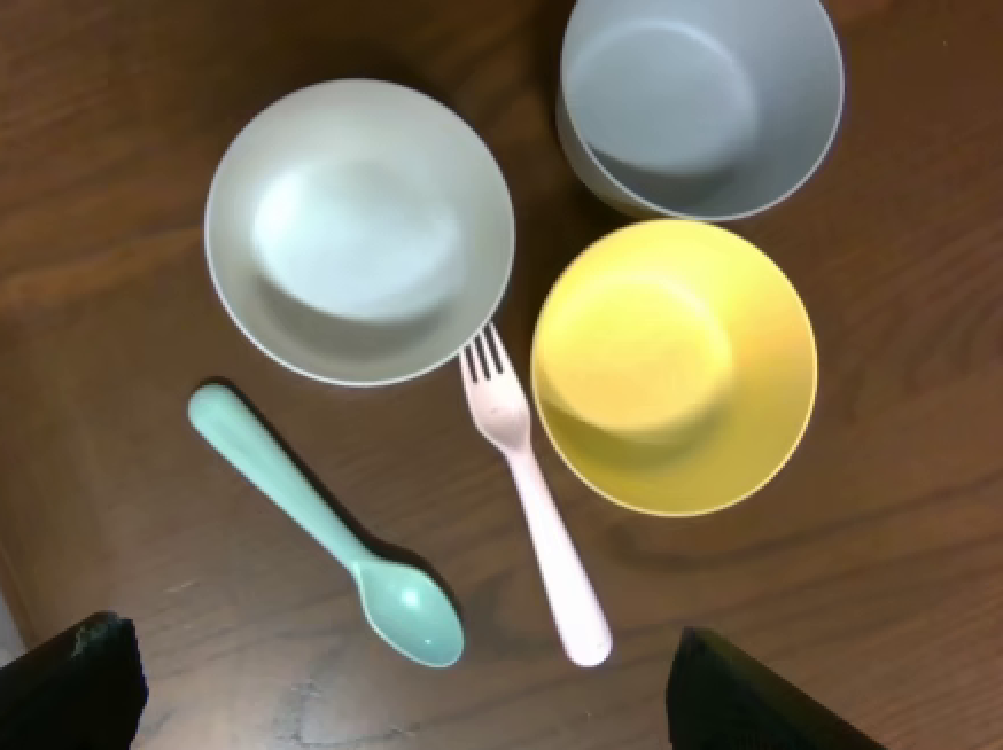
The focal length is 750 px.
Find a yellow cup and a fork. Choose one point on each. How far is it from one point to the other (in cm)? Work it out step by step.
Yellow cup: pixel (673, 370), depth ≈ 33.9 cm
Fork: pixel (490, 381), depth ≈ 33.1 cm
Offset in the image plane ≈ 8.5 cm
Depth offset = 33.9 - 33.1 = 0.8 cm
Total distance = sqrt(offset in the image plane^2 + depth offset^2) = sqrt(8.5^2 + 0.8^2) = 8.5 cm
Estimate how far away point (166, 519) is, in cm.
32.4
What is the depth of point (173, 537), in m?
0.324
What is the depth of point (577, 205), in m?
0.341
